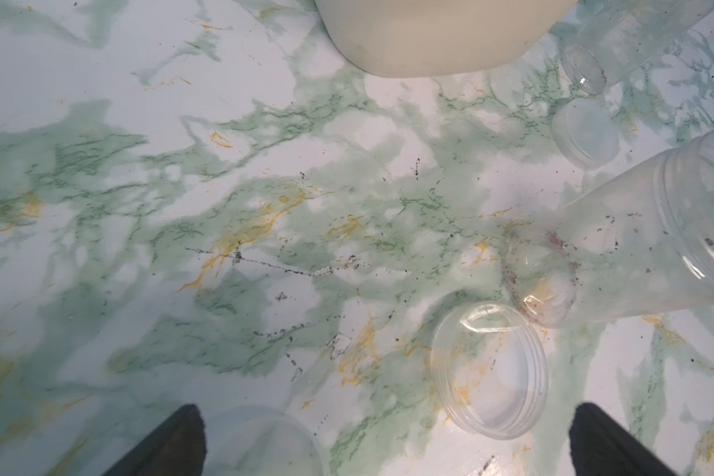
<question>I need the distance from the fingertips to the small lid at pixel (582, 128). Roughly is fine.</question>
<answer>29 cm.</answer>
